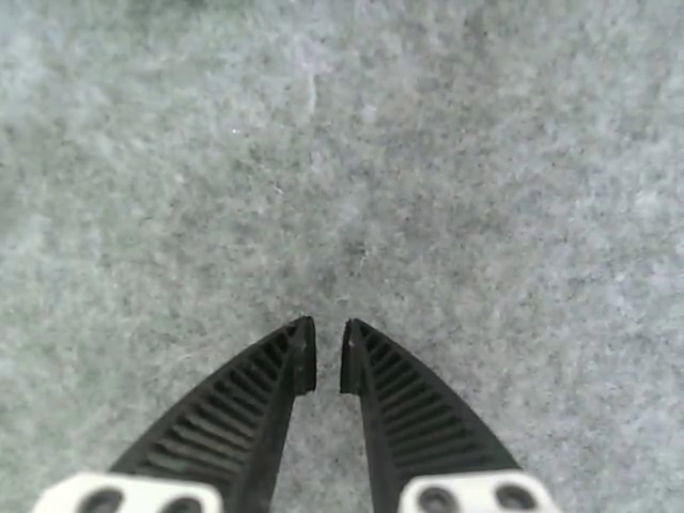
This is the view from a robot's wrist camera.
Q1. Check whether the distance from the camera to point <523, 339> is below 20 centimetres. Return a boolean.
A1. true

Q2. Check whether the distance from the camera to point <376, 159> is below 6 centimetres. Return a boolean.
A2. false

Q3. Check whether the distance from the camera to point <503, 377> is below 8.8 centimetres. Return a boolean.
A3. false

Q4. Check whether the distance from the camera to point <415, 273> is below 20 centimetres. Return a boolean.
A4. true

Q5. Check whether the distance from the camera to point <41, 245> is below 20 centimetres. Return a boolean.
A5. true

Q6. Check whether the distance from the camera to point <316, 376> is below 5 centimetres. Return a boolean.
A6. false

